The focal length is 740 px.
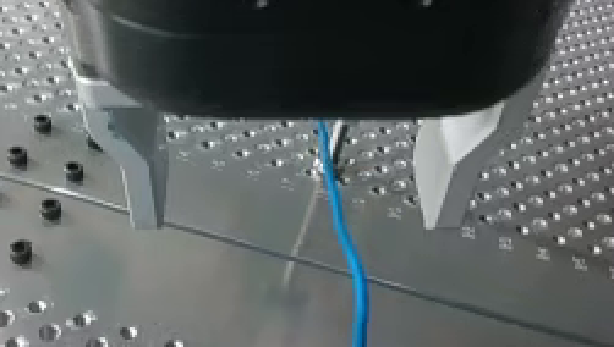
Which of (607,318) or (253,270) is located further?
(607,318)

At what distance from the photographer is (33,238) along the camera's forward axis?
33.3 cm

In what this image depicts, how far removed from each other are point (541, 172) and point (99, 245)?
0.910ft

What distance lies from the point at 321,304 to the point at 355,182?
0.317 ft

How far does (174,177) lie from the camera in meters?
0.39

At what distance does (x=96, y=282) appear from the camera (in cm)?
32.2

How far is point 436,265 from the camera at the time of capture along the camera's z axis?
1.270ft

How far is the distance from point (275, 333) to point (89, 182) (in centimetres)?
12.5

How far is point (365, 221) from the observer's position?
1.312ft

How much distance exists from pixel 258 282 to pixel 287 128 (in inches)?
4.98

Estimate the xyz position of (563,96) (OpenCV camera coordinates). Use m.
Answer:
(0.182, -0.055, 0.551)

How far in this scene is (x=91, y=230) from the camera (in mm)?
345

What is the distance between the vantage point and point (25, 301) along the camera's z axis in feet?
1.00

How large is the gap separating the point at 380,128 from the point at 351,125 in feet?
0.06

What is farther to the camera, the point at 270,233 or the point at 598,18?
the point at 598,18

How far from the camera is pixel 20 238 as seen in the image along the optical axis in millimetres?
331

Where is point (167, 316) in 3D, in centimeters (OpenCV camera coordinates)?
(-6.0, 6.2, 31.8)

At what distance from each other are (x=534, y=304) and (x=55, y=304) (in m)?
0.23

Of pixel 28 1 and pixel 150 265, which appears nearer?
pixel 150 265

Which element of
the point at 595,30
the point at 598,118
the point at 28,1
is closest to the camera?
the point at 28,1

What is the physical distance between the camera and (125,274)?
33.0 centimetres

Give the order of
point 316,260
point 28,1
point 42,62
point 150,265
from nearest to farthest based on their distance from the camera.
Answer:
point 150,265 → point 316,260 → point 42,62 → point 28,1

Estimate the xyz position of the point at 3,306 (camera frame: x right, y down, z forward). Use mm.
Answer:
(-126, 55, 299)
